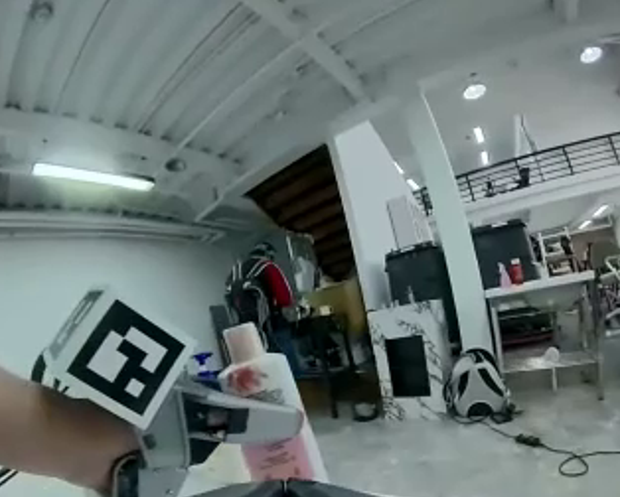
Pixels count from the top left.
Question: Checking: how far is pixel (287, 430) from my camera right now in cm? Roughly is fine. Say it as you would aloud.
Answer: twenty-one centimetres

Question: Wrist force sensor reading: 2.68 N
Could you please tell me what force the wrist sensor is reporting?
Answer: 2.68 N

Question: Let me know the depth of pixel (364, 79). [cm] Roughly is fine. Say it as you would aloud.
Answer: two hundred seventy-nine centimetres

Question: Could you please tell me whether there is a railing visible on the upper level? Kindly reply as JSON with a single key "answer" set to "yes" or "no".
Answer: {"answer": "yes"}

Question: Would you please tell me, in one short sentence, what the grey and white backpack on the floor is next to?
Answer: The backpack is next to a white pillar and a marble-patterned stand.

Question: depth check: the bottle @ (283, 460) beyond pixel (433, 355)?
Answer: no

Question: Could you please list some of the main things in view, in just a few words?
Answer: Bottle, square marker, person, backpack, table, black cable, ceiling lights

